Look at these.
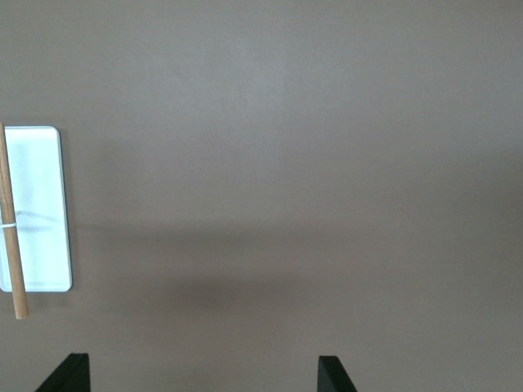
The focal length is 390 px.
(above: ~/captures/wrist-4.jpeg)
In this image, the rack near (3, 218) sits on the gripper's left.
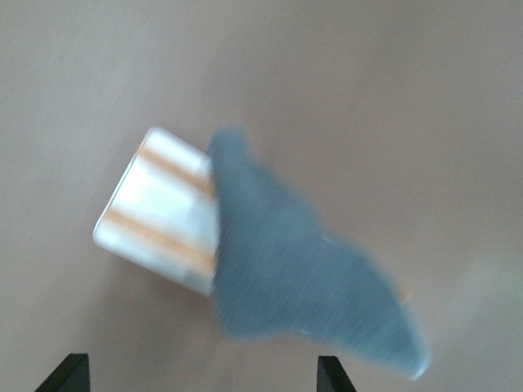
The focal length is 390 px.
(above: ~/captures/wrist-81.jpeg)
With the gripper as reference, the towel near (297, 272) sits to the right.
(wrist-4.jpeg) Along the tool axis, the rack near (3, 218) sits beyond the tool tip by 0.30 m.
